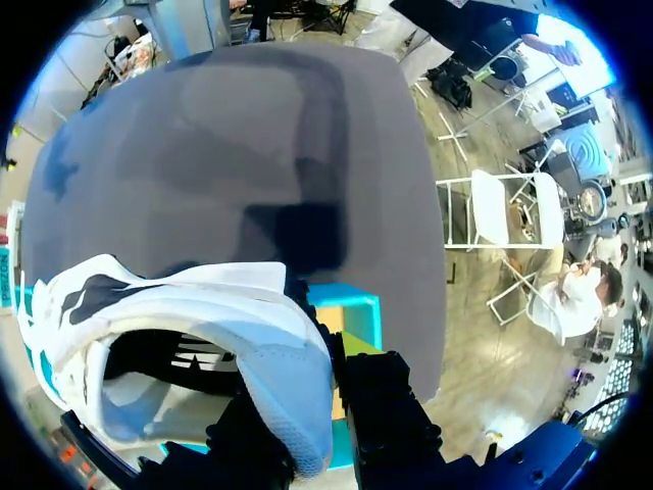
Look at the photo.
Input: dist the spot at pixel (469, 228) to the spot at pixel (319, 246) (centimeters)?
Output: about 146.3 centimeters
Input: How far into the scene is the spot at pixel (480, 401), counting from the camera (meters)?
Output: about 1.366 meters
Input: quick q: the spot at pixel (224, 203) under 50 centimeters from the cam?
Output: yes
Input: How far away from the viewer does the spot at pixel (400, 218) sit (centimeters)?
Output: about 39.9 centimeters
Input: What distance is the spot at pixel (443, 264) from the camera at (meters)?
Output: about 0.414 meters
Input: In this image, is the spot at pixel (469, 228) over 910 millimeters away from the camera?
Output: yes
